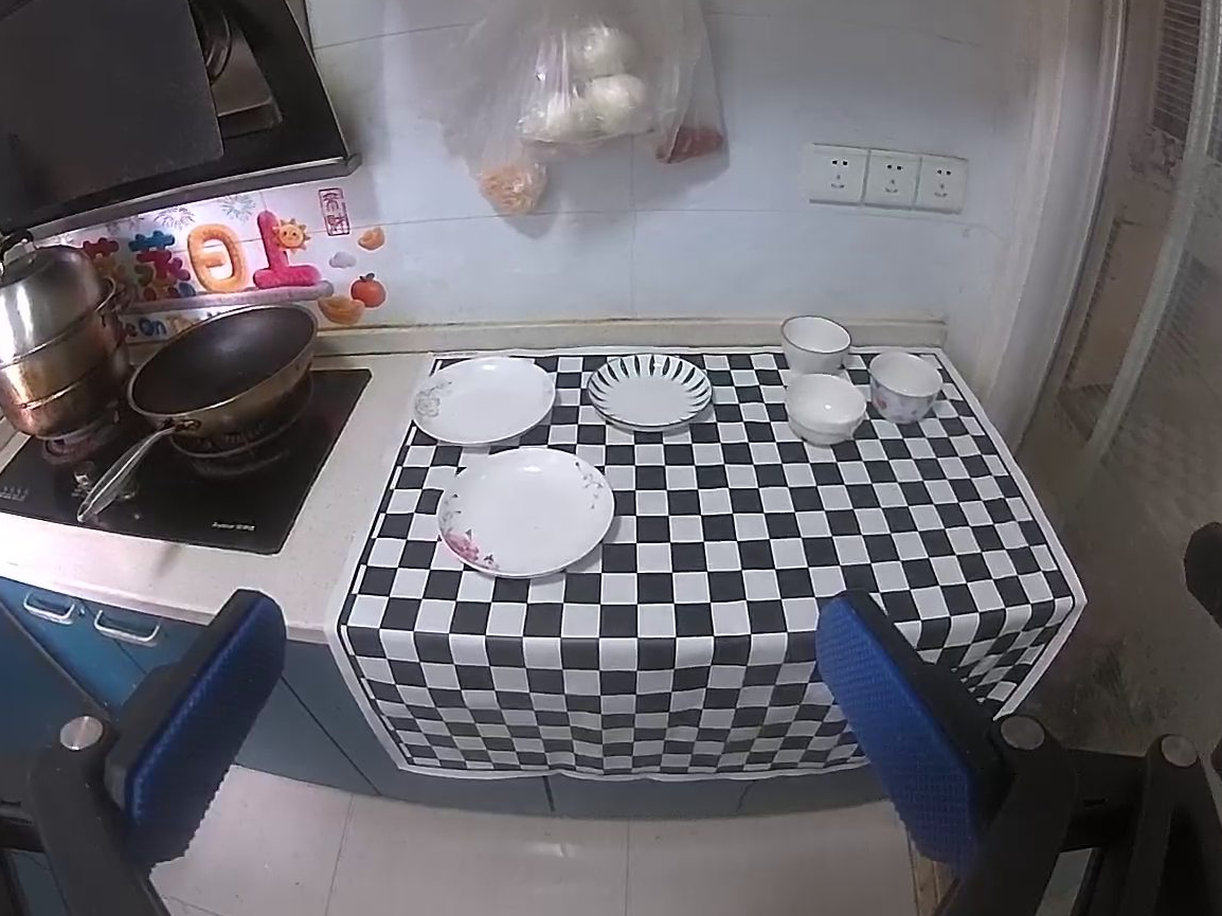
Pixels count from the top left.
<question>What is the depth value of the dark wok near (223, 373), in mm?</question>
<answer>1022mm.</answer>
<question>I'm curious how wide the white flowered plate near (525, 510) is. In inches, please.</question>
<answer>9.0in.</answer>
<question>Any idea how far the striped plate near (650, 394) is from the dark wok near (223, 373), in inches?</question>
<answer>28.3in.</answer>
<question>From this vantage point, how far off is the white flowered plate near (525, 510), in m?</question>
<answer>0.836m.</answer>
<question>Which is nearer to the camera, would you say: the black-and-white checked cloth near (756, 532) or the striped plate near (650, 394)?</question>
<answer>The black-and-white checked cloth.</answer>
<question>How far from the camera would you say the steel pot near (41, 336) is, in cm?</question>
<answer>84.4cm.</answer>
